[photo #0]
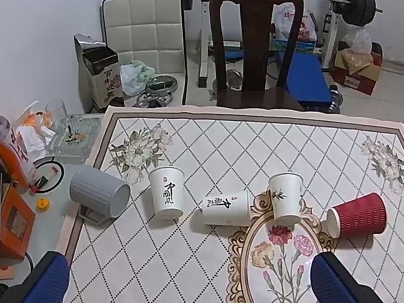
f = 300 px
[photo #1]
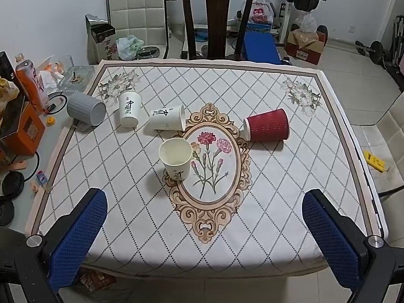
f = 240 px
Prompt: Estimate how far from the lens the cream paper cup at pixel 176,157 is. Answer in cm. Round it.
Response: 53 cm

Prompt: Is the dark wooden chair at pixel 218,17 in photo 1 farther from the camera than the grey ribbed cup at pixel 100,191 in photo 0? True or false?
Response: true

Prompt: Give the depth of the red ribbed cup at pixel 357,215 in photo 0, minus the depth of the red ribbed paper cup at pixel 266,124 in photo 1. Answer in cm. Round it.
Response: -10 cm

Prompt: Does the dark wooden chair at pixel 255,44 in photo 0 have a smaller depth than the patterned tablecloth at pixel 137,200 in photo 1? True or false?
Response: false

